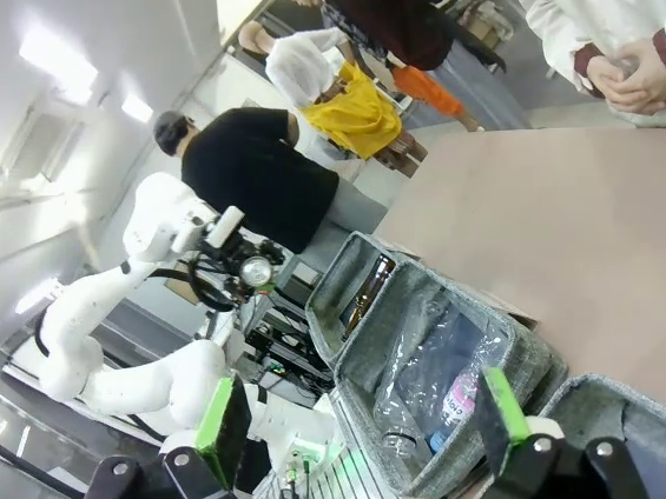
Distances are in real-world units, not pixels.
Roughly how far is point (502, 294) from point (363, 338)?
21.8 cm

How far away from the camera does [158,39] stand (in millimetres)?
3254

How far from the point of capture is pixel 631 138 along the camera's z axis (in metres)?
0.474

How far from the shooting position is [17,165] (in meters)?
2.253

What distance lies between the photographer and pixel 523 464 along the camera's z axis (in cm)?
8.2

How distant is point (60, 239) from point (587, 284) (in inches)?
167.53

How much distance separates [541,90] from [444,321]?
248.6 centimetres

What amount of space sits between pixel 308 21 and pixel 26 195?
3.701 meters

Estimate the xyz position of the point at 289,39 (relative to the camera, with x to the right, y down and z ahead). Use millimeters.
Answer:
(-258, -1211, 2258)

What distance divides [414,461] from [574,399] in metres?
0.245

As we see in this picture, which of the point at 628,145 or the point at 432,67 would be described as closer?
the point at 628,145

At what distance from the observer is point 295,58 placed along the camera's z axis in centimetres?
223.0

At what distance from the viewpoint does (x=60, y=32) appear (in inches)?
76.68

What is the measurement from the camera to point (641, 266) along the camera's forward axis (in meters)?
0.372

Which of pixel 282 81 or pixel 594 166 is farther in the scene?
pixel 282 81

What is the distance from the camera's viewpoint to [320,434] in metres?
0.942

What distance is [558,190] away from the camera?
0.565 meters

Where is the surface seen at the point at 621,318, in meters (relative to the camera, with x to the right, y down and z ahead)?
(0.295, 0.068, 0.365)

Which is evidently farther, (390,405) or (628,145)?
(390,405)

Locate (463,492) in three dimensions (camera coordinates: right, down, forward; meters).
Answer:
(0.144, 0.269, 0.406)

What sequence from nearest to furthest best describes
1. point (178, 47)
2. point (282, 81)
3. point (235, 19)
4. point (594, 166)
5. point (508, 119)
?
point (594, 166), point (508, 119), point (282, 81), point (178, 47), point (235, 19)

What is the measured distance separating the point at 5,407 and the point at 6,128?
2260mm

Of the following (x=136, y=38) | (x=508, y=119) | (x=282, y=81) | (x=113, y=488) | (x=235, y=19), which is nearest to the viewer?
(x=113, y=488)
